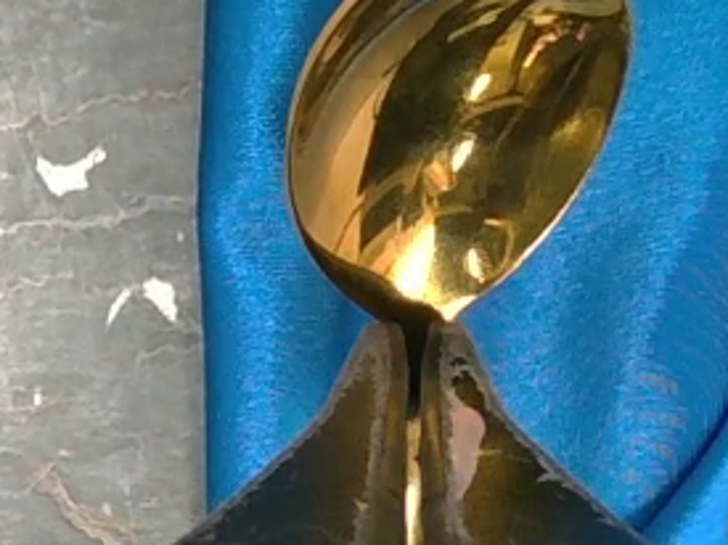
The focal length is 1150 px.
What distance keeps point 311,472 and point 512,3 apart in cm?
6.0

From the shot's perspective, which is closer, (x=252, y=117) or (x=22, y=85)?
(x=252, y=117)

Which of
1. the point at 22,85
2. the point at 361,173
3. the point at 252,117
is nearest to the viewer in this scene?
the point at 361,173

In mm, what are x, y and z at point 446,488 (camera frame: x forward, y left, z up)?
(94, -7, -17)

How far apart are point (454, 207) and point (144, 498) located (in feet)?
0.31

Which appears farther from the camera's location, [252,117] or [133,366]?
[133,366]

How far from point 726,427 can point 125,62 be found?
111 millimetres

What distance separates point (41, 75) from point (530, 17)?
86 mm

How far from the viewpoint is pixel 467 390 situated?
0.12 metres

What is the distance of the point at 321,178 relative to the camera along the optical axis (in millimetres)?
132

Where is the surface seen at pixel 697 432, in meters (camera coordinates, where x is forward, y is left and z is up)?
(0.177, -0.052, -0.025)

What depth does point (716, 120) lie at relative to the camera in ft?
0.54

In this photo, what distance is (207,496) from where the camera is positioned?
0.19m

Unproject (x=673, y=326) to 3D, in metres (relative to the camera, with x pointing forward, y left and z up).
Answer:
(0.171, -0.047, -0.008)

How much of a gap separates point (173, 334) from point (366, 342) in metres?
0.07

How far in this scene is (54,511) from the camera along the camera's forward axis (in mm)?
199

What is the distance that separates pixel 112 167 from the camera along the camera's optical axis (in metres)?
0.18

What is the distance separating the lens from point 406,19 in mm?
128

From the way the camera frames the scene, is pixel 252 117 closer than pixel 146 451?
Yes

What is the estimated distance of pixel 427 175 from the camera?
0.433ft

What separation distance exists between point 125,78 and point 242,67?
0.03 m

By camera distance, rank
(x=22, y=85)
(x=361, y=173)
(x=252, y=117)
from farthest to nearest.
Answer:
(x=22, y=85) > (x=252, y=117) > (x=361, y=173)

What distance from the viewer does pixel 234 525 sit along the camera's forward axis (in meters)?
0.09
